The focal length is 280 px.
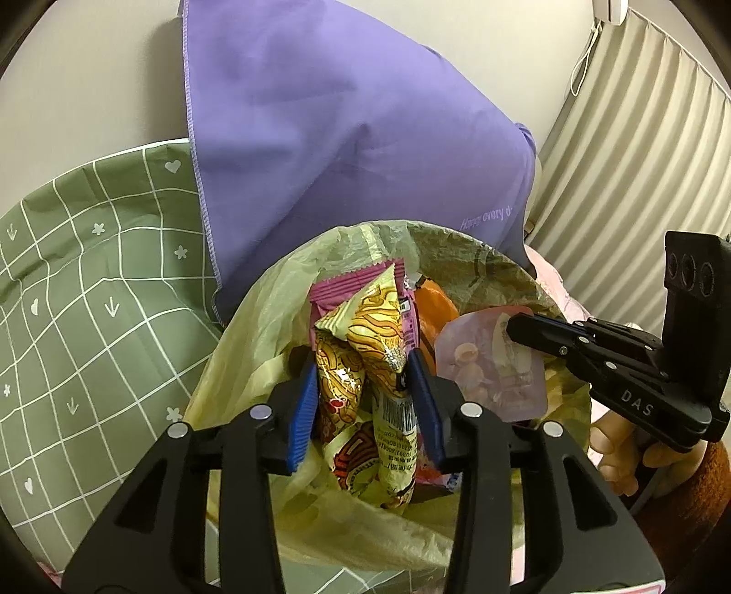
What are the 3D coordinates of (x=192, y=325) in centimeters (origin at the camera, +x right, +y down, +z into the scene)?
(-14.0, 2.6, 20.0)

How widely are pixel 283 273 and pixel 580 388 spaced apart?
0.20m

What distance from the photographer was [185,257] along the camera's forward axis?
239 millimetres

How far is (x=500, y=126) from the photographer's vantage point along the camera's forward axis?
45.8 cm

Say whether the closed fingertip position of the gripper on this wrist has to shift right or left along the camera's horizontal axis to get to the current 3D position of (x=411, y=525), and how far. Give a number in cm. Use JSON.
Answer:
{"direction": "right", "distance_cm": 1.9}

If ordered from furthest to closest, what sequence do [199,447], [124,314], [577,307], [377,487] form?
[577,307], [124,314], [377,487], [199,447]

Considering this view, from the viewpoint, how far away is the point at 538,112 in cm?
94.0

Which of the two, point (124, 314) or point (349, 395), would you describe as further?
point (124, 314)

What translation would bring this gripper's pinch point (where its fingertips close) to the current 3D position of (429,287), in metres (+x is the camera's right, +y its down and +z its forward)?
(0.046, -0.039, 0.056)

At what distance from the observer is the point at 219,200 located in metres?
0.19

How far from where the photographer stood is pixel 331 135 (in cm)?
20.3

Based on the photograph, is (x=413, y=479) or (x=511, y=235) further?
(x=511, y=235)

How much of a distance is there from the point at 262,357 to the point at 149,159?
7.17 inches

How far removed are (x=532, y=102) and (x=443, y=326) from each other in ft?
4.13

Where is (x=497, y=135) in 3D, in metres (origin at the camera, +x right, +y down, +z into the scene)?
(0.270, -0.314, 0.441)

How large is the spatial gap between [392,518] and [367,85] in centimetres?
29.7

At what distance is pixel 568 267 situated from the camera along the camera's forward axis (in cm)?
146.4

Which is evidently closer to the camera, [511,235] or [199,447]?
[199,447]

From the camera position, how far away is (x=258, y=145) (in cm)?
18.5

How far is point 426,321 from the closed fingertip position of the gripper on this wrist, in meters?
0.07

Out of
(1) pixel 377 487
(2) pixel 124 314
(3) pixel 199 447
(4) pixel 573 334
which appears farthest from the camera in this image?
(2) pixel 124 314

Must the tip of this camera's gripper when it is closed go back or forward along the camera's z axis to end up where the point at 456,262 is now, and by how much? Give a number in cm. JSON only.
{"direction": "forward", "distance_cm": 8.5}

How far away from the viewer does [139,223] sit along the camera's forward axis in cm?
19.3

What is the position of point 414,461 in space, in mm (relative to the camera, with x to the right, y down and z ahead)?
(23, 74, 106)

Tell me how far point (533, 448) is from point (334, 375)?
0.254ft

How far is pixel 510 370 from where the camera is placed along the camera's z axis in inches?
5.75

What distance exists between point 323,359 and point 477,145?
16.81 inches
